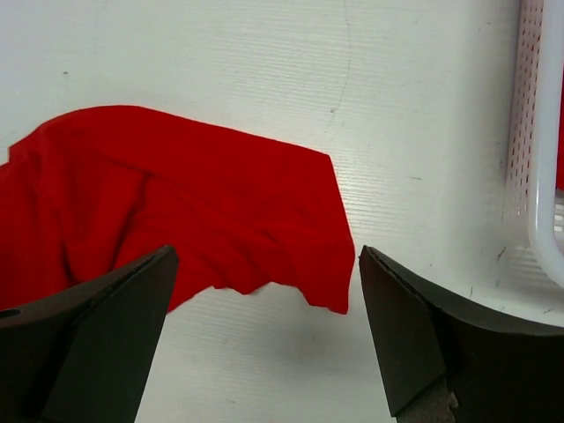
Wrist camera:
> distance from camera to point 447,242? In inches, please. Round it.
12 in
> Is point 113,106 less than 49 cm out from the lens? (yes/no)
yes
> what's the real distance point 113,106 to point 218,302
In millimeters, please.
209 mm
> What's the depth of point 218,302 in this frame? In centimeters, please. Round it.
31 cm
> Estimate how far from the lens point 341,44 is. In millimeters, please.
319 mm
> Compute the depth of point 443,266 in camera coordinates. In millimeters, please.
298 mm
